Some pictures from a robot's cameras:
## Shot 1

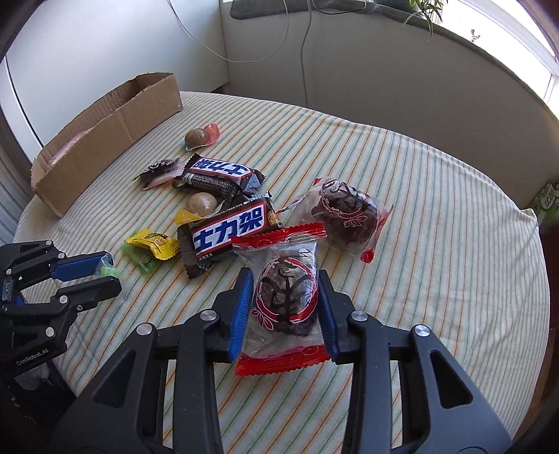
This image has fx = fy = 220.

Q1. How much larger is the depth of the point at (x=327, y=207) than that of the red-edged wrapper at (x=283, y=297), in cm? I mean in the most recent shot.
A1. 3.4

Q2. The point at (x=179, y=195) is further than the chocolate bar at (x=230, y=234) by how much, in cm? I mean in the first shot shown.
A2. 4.5

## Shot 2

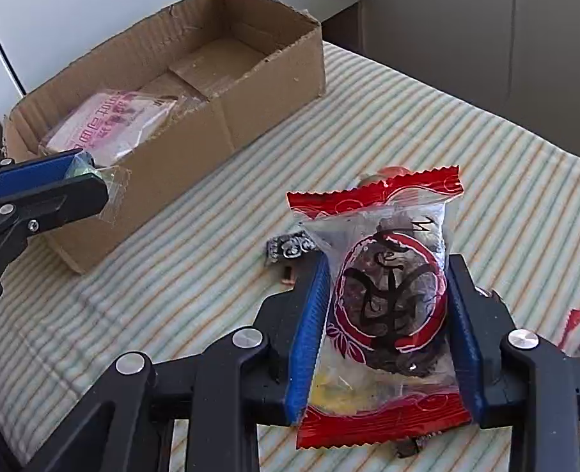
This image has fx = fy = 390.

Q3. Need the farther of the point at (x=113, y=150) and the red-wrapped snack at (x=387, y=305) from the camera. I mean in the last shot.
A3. point at (x=113, y=150)

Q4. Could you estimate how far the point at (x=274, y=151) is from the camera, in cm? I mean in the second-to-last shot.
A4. 20.9

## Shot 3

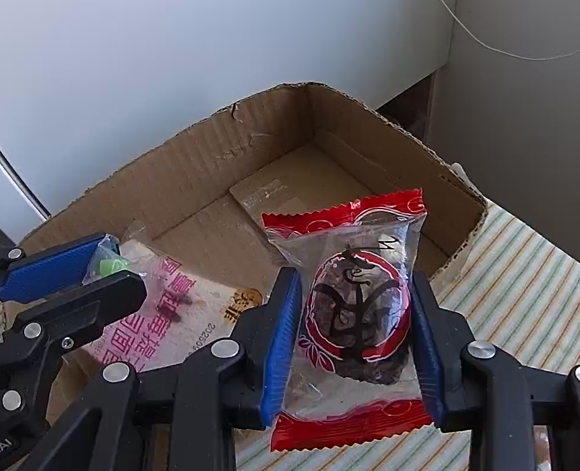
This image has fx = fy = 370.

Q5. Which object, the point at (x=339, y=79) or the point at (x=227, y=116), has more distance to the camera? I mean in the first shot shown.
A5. point at (x=339, y=79)

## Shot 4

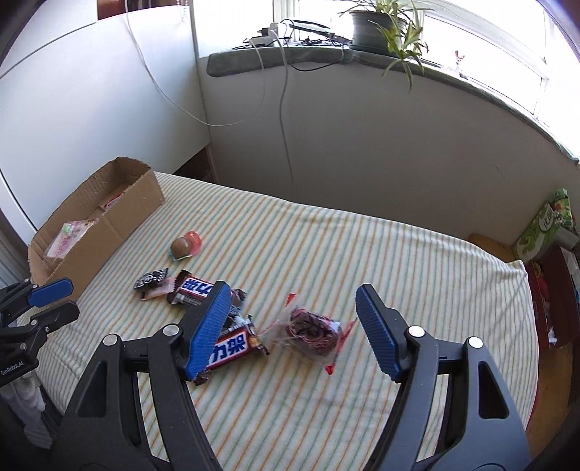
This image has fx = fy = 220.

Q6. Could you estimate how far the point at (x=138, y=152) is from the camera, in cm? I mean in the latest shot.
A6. 46.1

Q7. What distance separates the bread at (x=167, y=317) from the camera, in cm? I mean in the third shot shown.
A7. 17.6

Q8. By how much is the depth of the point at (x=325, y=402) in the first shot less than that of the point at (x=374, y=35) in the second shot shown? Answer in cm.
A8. 62.7

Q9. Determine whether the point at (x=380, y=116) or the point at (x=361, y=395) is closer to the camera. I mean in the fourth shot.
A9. point at (x=361, y=395)

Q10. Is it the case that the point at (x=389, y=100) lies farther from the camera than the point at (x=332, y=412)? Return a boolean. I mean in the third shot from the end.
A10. true

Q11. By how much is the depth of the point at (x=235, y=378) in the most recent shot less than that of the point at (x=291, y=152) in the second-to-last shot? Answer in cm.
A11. 12.4

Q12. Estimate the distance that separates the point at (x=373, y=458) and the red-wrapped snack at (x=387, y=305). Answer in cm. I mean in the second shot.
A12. 11.9

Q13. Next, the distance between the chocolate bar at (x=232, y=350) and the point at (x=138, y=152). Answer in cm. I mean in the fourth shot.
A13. 55.1

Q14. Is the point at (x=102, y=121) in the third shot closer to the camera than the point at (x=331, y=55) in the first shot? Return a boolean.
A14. true

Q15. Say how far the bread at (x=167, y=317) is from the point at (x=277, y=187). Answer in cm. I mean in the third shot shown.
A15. 12.8

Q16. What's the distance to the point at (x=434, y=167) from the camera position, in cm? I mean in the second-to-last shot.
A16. 18.4

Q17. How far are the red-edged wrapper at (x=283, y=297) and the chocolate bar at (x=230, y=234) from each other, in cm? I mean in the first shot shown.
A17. 5.8

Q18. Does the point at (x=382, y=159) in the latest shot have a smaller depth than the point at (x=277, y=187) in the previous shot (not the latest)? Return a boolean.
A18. false

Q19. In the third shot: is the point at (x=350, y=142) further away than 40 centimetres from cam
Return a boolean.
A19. false

